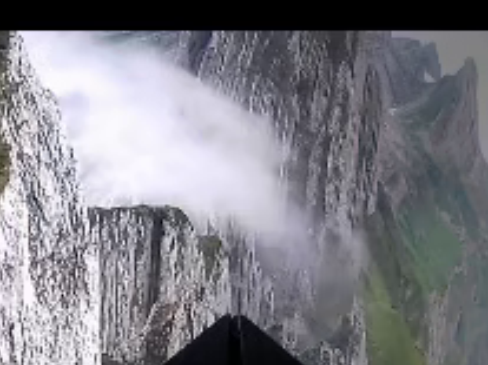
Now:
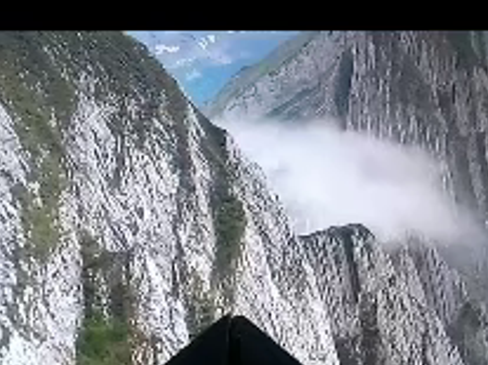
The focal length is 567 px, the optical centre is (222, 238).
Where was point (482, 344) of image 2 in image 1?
hidden
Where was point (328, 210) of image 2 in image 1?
[151, 179]
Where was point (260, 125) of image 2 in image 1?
[97, 61]
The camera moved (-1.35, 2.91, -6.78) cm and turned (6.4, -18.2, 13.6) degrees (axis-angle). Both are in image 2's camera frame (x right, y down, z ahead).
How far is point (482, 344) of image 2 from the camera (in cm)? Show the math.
In image 1: hidden, so can't triangulate
Depth ≈ 57.1 cm
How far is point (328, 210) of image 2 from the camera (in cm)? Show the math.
In image 1: (151, 179)
Lens distortion: small
Without the rotation = (151, 179) rotated by (-6.4, 18.2, -13.6) degrees = (327, 239)
Shift in y = 239 − 210 = 29 px
Pixels from centre = 239 − 238 = 1 px
Depth = (focal length × move down − pixels from centre × move ahead) ÷ shift = (567 × 2.91 − 1 × (-6.78)) ÷ 29 = (1649.97 − (-6.78)) ÷ 29 = 1656.75 ÷ 29 = 57.1 cm
